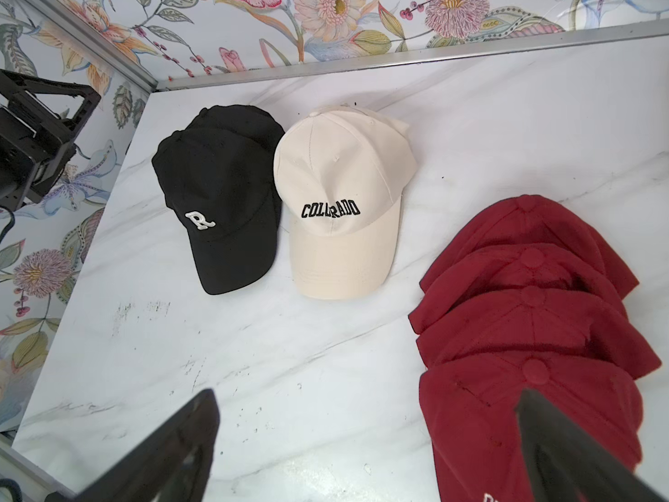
Would the gripper still be short of the black cap at pixel <213, 168> after advancing 70 cm in the direction it points? True or false?

false

Compute the lateral displacement of the black cap at pixel <213, 168> from the center of the fingertips.

left by 20.7 cm

